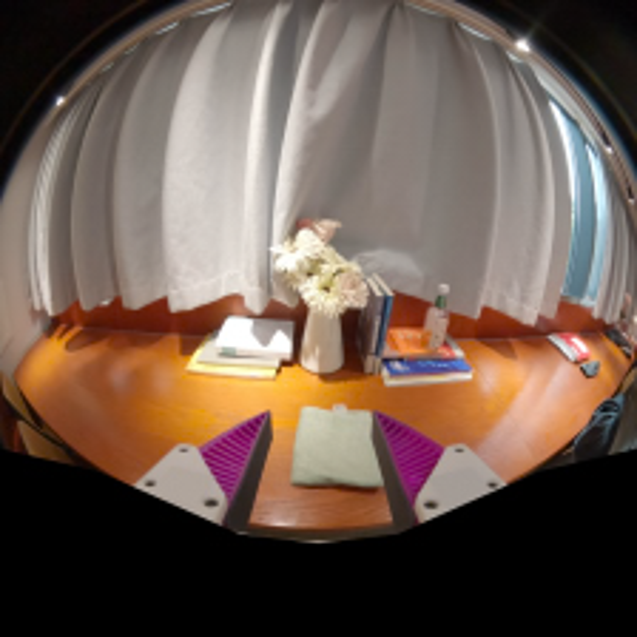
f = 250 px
How far does pixel (288, 354) lie from the point of view of this shot? Use a full sentence. Pixel (288, 354) lies at roughly 68.9 centimetres from the camera.
Please compute the straight-line distance between pixel (160, 479) and pixel (305, 146). Use a full sentence. The vector from pixel (160, 479) to pixel (305, 146) has a length of 58.9 centimetres.
Does pixel (317, 314) appear closer to the camera than pixel (285, 180) in this picture? Nope
Pick the farther one: pixel (160, 479) or pixel (328, 268). Use a full sentence. Comparing how far pixel (160, 479) and pixel (328, 268) are from the camera, the farther is pixel (328, 268).
Can you tell how far pixel (305, 146) is from the camera? Use a full sentence. In this image, the depth of pixel (305, 146) is roughly 45.4 centimetres.
please estimate depth for pixel (294, 140)
Use a full sentence. From the lens, pixel (294, 140) is about 44.2 centimetres away.
Give me the direct distance from pixel (294, 140) to pixel (317, 314). Use a full sentence. Pixel (294, 140) and pixel (317, 314) sit about 43.2 centimetres from each other.
Q: distance between pixel (285, 180) and pixel (288, 354)? Use a full sentence. Going straight from pixel (285, 180) to pixel (288, 354) covers 45.2 centimetres.
